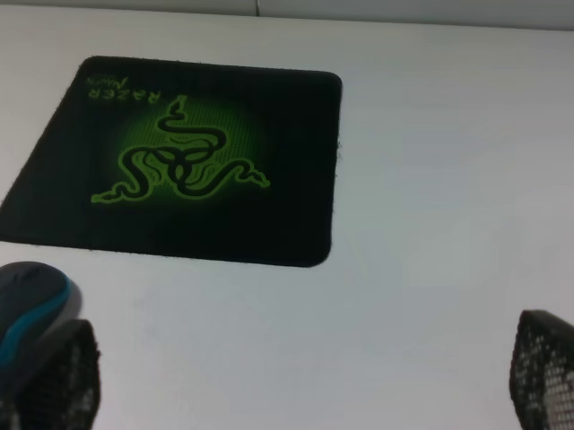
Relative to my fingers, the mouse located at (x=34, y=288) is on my left.
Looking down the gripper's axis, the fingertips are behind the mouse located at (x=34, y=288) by 24 cm.
